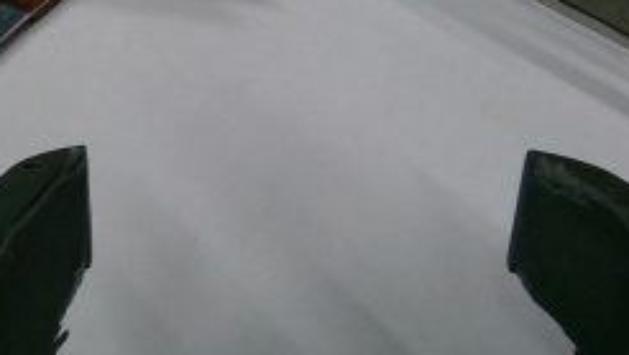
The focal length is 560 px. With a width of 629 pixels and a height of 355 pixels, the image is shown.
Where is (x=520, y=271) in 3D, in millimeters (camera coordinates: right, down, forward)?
(35, 16, 101)

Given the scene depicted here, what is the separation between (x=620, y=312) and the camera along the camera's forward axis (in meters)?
0.08

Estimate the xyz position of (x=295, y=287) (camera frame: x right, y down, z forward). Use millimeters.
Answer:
(-5, 26, 136)

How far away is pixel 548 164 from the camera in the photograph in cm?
9.2

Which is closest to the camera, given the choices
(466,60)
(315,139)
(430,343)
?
(430,343)

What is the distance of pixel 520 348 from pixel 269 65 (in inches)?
4.18

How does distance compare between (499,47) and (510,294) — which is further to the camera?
(499,47)

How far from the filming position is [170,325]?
127 mm

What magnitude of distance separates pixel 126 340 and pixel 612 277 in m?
0.10

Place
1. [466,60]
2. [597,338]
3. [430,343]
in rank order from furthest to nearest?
[466,60] > [430,343] > [597,338]

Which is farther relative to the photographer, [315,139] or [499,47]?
[499,47]

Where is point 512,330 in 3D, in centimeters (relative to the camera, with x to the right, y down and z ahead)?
(4.4, 3.4, 13.5)

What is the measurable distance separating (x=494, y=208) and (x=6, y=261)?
0.12m

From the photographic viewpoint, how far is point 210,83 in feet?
0.57

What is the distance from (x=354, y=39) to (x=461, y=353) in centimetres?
10.5

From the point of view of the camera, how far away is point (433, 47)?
190mm

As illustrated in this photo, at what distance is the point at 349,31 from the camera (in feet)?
0.63

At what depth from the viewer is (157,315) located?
0.13 m

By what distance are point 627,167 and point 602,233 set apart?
9.8cm

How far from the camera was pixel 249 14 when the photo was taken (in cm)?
19.4

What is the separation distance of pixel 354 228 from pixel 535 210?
5.8 centimetres

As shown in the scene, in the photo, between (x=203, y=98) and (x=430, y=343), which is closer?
(x=430, y=343)

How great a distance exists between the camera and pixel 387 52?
0.19 metres
